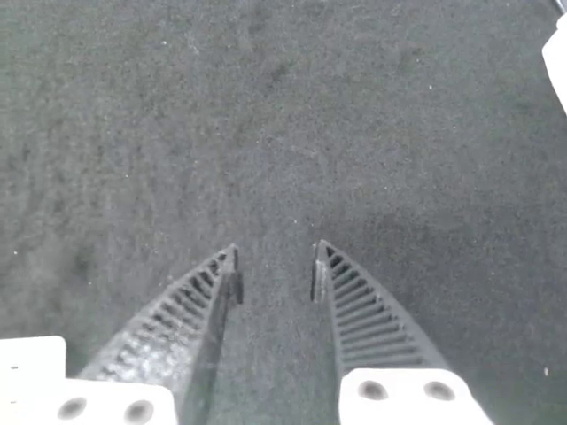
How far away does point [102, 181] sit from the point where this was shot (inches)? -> around 7.0 in
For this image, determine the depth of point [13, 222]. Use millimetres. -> around 178 mm
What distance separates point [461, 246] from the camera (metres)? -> around 0.154 m
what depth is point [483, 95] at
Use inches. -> around 6.6 in
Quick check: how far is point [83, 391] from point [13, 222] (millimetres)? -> around 136 mm
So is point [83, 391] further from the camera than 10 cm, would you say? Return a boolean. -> false
